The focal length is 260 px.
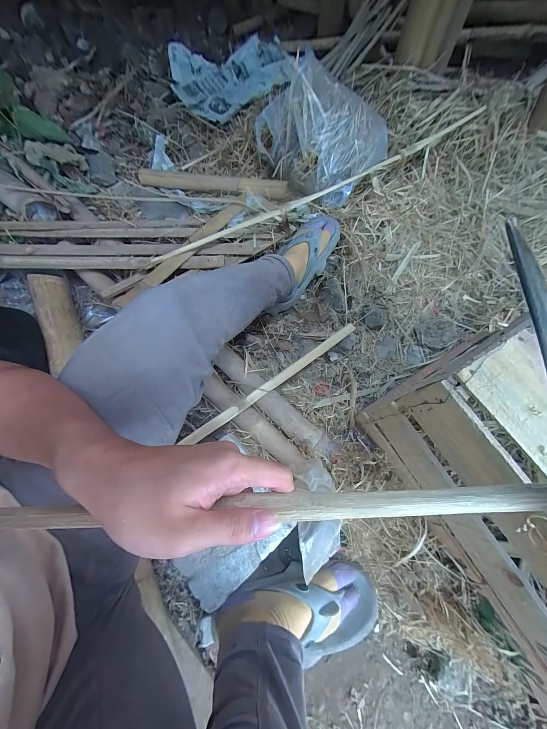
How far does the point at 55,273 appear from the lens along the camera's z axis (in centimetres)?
61.7

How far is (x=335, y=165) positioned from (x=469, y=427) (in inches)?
26.69

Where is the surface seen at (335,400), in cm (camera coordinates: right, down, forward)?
(13.4, 7.8, 55.8)

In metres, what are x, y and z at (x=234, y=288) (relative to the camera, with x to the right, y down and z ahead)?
(-0.061, -0.120, 0.408)

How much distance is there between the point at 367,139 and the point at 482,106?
36.1 cm

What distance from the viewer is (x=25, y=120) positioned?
72.8 cm

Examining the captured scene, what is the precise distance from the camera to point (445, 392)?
263mm

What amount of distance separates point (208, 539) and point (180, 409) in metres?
0.19

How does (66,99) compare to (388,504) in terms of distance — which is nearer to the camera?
(388,504)

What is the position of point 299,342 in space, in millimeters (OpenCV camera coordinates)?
(65, -56, 648)

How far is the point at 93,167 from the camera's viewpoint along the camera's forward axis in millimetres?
745

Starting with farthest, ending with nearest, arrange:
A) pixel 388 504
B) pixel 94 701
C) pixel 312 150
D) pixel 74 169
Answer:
1. pixel 74 169
2. pixel 312 150
3. pixel 94 701
4. pixel 388 504

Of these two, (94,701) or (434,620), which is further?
(434,620)

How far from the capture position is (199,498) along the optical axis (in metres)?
0.16

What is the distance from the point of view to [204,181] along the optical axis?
30.29 inches

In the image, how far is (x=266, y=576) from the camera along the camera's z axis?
1.575ft

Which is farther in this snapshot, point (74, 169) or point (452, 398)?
point (74, 169)

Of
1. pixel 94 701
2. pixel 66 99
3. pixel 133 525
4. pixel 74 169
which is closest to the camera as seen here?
pixel 133 525

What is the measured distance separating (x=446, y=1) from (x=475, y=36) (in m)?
0.26

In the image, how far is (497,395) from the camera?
0.25 metres

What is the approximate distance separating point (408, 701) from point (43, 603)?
59.4cm

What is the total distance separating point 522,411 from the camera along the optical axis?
24.0 centimetres

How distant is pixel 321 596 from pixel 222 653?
0.542ft
